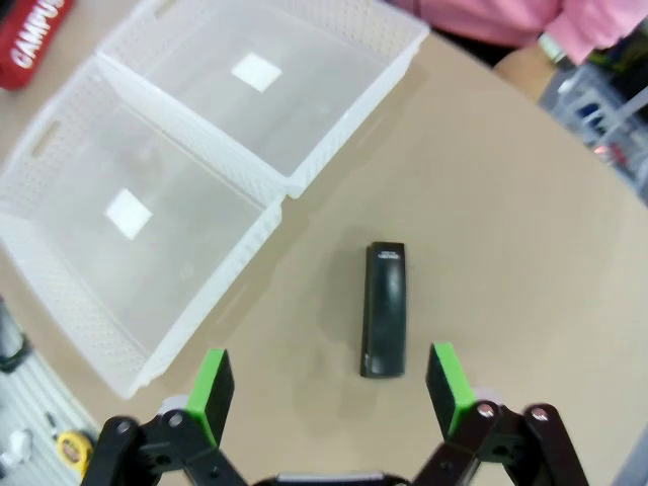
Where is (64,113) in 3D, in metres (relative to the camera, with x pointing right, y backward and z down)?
(-0.291, -0.318, -0.152)

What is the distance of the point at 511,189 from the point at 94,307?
1.465ft

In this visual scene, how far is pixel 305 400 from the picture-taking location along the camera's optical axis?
314mm

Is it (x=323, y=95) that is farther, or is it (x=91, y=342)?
(x=323, y=95)

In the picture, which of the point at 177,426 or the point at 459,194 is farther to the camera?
the point at 459,194

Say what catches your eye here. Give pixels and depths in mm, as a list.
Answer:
- stapler (384, 322): 276 mm

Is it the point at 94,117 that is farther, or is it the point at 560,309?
the point at 94,117

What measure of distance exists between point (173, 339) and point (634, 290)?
0.484 meters

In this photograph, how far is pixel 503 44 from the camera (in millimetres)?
451

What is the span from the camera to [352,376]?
31.7 cm

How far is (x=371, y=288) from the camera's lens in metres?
0.292

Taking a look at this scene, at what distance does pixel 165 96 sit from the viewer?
291 mm

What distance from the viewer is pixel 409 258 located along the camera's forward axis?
13.21 inches

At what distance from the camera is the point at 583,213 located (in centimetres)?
33.9

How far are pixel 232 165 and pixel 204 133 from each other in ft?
0.125

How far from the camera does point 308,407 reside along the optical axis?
31.3 centimetres

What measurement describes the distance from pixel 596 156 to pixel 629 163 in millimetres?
1335

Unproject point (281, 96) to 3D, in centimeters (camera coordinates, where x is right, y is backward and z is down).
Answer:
(-4.6, -36.8, -16.3)
